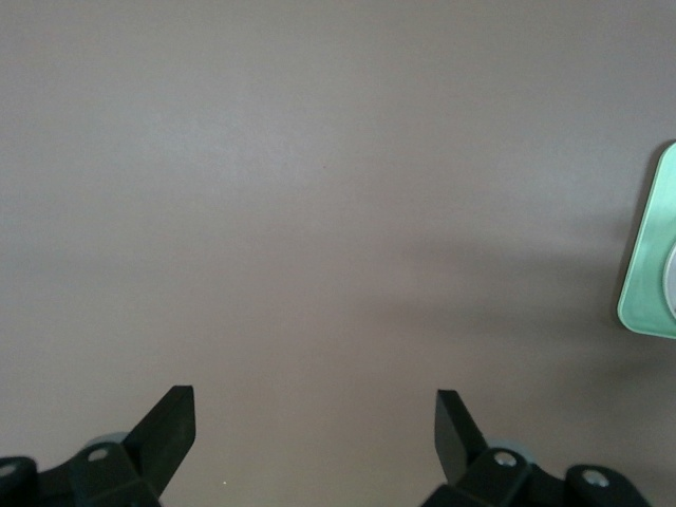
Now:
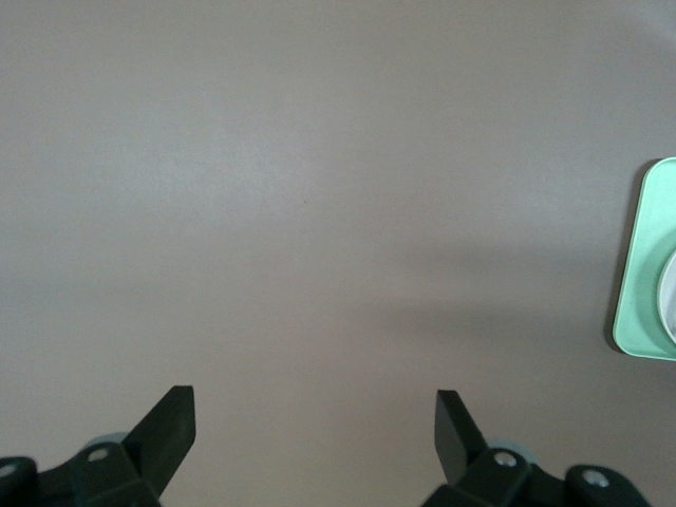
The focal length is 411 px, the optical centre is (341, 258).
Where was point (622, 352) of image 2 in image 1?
[626, 329]
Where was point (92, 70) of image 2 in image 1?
[120, 25]
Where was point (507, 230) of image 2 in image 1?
[521, 204]
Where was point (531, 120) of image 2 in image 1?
[553, 96]
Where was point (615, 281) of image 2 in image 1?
[623, 259]
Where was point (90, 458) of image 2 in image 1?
on the gripper
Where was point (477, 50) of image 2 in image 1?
[504, 22]
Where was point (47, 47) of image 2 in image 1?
out of view
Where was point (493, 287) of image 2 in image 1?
[504, 259]
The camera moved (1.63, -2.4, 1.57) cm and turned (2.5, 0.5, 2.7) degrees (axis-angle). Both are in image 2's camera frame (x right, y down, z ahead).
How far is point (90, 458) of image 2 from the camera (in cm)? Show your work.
Match in image 1: it moves with the camera, so can't triangulate
Depth: about 10.2 cm
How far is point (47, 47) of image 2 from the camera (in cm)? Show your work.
Match in image 1: out of view, so can't triangulate
Depth: about 53.1 cm
